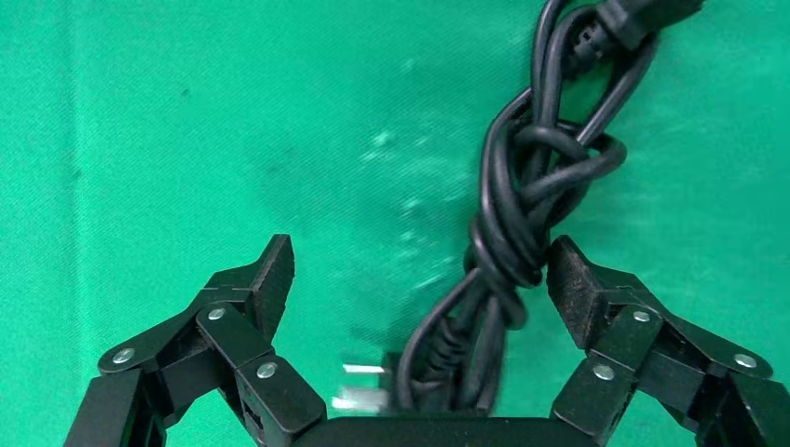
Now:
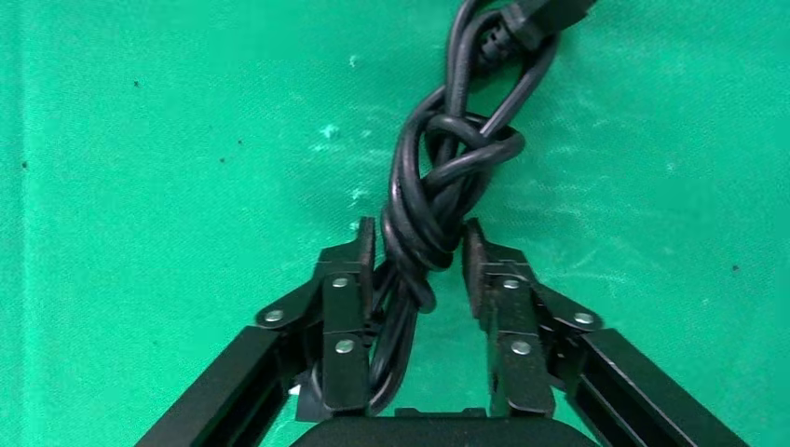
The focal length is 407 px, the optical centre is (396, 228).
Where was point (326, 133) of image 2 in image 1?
[379, 141]
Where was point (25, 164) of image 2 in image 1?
[78, 173]
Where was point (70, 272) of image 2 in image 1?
[122, 280]
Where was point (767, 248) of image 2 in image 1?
out of view
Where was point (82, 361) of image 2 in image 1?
hidden
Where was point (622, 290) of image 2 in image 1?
[692, 305]
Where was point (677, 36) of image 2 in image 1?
[773, 30]
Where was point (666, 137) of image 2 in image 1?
[751, 143]
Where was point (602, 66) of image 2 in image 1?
[681, 67]
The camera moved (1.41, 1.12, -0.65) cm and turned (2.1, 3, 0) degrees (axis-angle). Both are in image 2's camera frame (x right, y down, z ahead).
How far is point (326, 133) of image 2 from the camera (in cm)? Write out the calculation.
Match in image 1: (379, 141)
Lens distortion: small
Corrected for the turn = (379, 141) rotated by (-2.1, -3, 0) degrees = (358, 156)
Disparity in x = 358 - 326 = 32 px
Pixels from centre = 358 - 396 = -38 px
Depth = (focal length * move right - pixels from centre * move ahead) / disparity = (407 * 1.41 - (-38) * (-0.65)) / 32 = (573.87 - 24.7) / 32 = 549.17 / 32 = 17.2 cm
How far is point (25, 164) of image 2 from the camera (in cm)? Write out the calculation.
Match in image 1: (78, 173)
Lens distortion: small
Corrected for the turn = (78, 173) rotated by (-2.1, -3, 0) degrees = (44, 186)
Disparity in y = 186 - 164 = 22 px
Pixels from centre = 186 - 228 = -42 px
Depth = (focal length * move down - pixels from centre * move ahead) / disparity = (407 * 1.12 - (-42) * (-0.65)) / 22 = (455.84 - 27.3) / 22 = 428.54 / 22 = 19.5 cm
